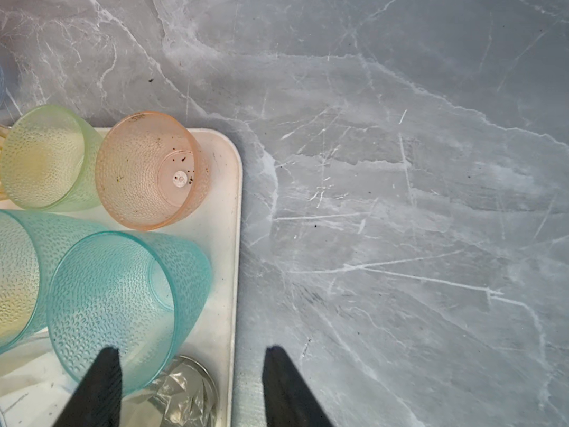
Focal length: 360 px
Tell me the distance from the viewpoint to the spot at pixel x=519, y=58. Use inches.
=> 11.5 in.
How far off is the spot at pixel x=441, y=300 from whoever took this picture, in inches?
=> 11.5 in.
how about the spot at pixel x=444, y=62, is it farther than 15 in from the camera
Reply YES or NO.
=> NO.
